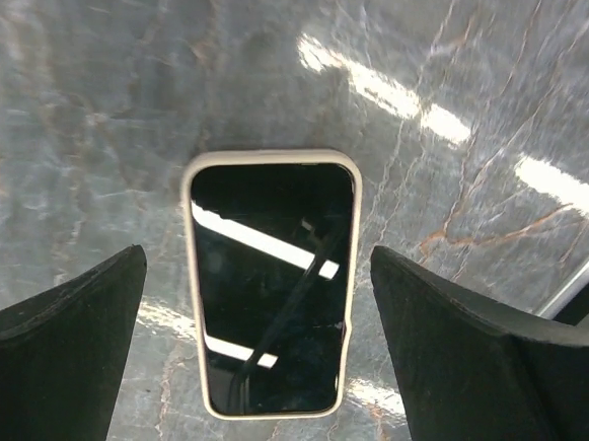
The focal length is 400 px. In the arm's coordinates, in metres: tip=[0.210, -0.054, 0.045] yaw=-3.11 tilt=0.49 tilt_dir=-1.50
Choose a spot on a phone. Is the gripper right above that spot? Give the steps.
Phone: pixel (272, 215)
Where the gripper would land: (259, 223)
Error right in the image ≈ 0.006 m
Error up in the image ≈ 0.004 m
Image right, in the arm's axes = (cos(yaw), sin(yaw)) = (cos(-3.11), sin(-3.11)) = (-1.000, -0.032)
Image up, in the arm's axes = (-sin(yaw), cos(yaw)) = (0.032, -1.000)
Move = error right × image right + error up × image up = 0.006 × (-1.000, -0.032) + 0.004 × (0.032, -1.000) = (-0.006, -0.004) m
Goal = tip + move = (0.210, -0.054) + (-0.006, -0.004) = (0.204, -0.058) m
Distance to move = √((-0.006)² + (-0.004)²) = 0.007 m
Lined up (within 0.02 m)? 0.007 < 0.02, so yes
